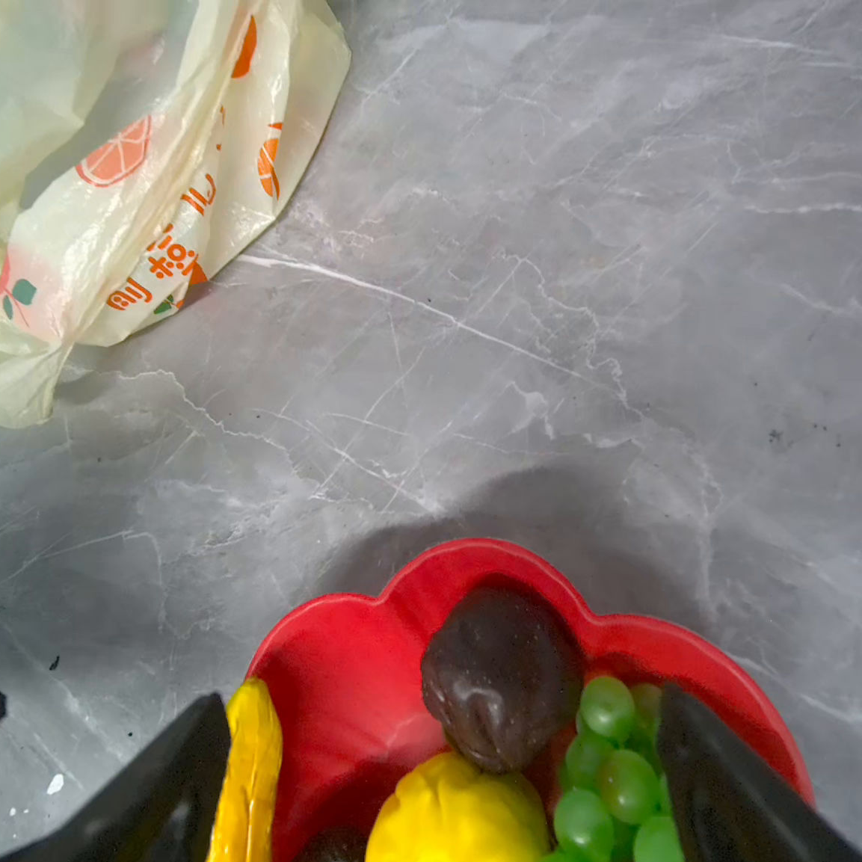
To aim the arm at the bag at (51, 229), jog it 20.7 centimeters to the left and 6.1 centimeters up.
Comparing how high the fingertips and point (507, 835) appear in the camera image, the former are higher.
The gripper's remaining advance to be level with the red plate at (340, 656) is 10.3 centimeters.
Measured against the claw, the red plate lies left.
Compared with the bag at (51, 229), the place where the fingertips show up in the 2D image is lower.
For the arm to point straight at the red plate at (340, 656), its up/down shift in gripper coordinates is 10.0 centimeters down.
